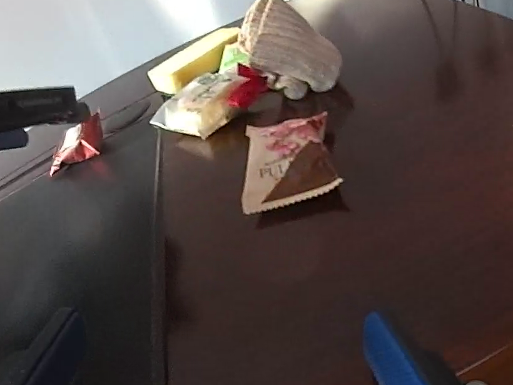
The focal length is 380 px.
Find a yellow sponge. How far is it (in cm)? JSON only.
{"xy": [201, 58], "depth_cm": 37.1}
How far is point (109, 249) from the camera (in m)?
0.240
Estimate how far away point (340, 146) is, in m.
0.220
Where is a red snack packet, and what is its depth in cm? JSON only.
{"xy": [82, 140], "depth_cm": 35.1}
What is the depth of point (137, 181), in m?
0.292
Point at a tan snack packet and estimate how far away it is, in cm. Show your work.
Location: (291, 168)
Endpoints: (246, 171), (327, 151)
Size in the image = √((327 - 246)² + (171 - 151)²) = 83 px
Real size ≈ 4.6 cm
Distance = focal length × real size / size in the image = 380 × 4.6 / 83 = 21.1 cm
